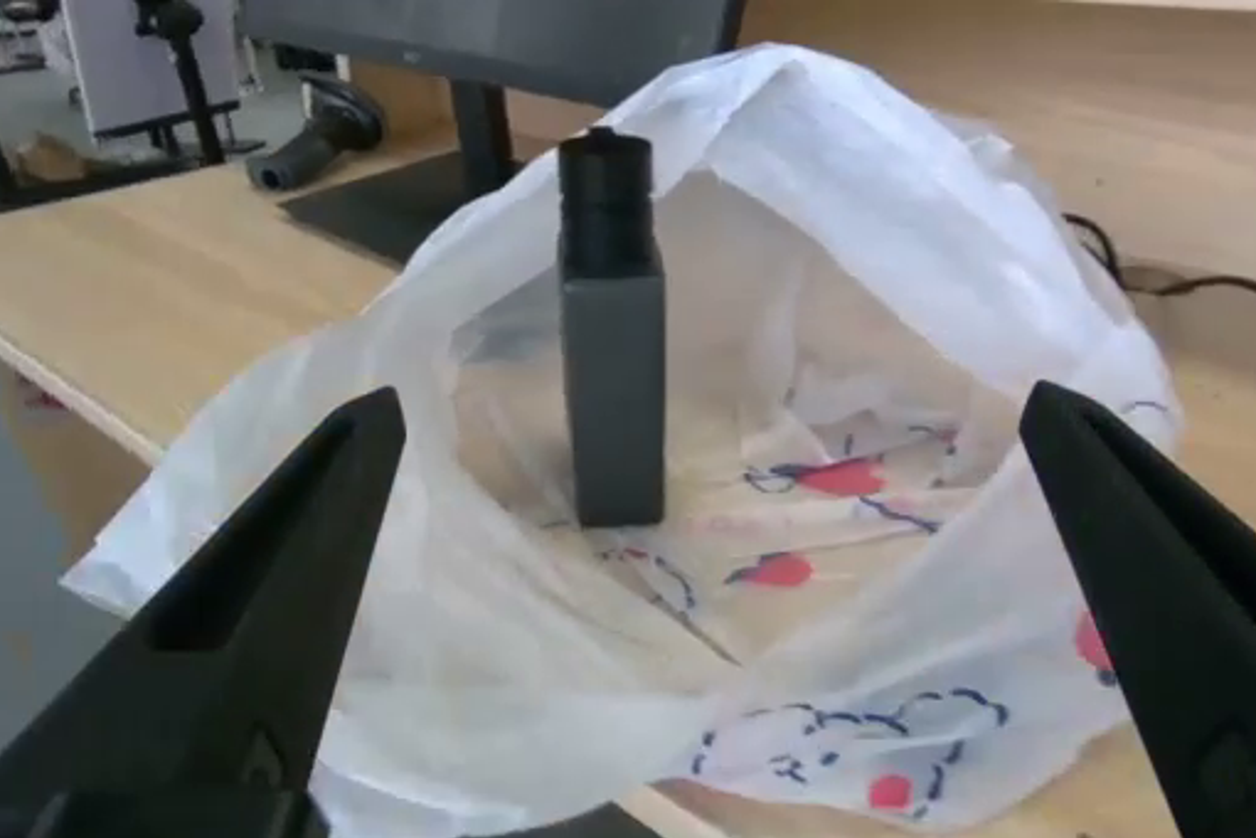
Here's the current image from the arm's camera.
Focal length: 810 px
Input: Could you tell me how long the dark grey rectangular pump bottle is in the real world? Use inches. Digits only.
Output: 5.7
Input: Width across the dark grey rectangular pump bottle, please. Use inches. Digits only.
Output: 1.4
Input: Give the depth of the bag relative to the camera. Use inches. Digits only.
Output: 9.6
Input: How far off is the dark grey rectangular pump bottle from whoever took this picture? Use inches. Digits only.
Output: 11.0
